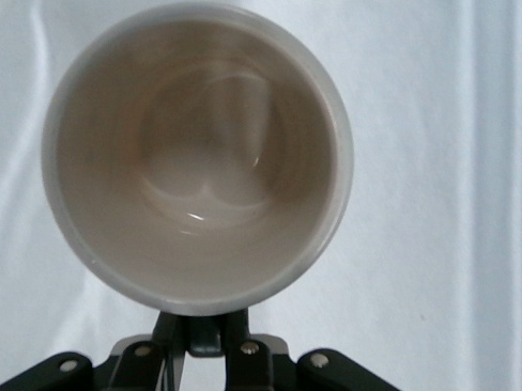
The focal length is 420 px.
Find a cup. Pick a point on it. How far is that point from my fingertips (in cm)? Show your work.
Where the fingertips would meet: at (206, 314), depth ~ 16.4 cm
Cup: at (196, 156), depth ~ 20.3 cm
Forward = object depth - fingertip depth = 20.3 - 16.4 = 3.9 cm
Right of the fingertips ~ -0.7 cm
Down from the fingertips ~ -6.3 cm
Total distance = sqrt(forward**2 + right**2 + down**2) = sqrt(3.9**2 + (-0.7)**2 + (-6.3)**2) = 7.4 cm
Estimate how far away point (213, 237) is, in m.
0.182
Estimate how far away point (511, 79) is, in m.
0.299
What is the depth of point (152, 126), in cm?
19.8
